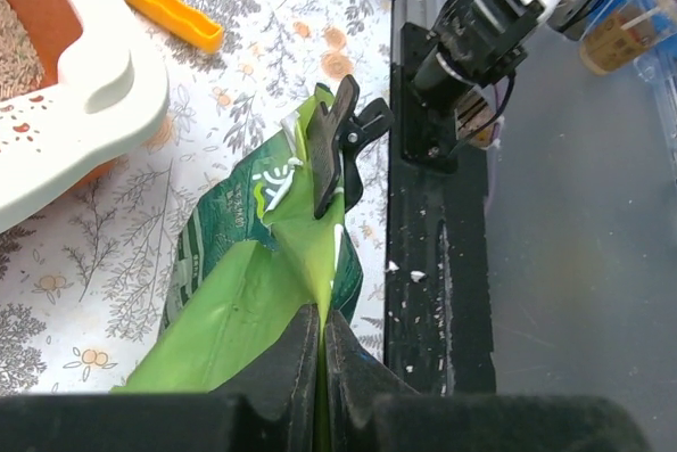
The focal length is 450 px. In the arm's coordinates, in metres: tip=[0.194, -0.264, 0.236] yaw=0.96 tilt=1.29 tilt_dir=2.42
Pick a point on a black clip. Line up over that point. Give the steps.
Black clip: pixel (339, 134)
Where the gripper would land: (220, 389)
Offset right in the image ≈ 0.009 m
Offset up in the image ≈ 0.082 m
Image right, in the arm's axes = (cos(yaw), sin(yaw)) = (cos(0.96), sin(0.96)) = (0.574, 0.819)
Image up, in the arm's axes = (-sin(yaw), cos(yaw)) = (-0.819, 0.574)
Move = offset right · image right + offset up · image up = 0.009 · (0.574, 0.819) + 0.082 · (-0.819, 0.574) = (-0.062, 0.054) m
New position = tip + move = (0.194, -0.264) + (-0.062, 0.054) = (0.132, -0.210) m
Length of the move = √((-0.062)² + 0.054²) = 0.082 m
Already lined up (within 0.02 m)? 0.082 ≥ 0.02, so no
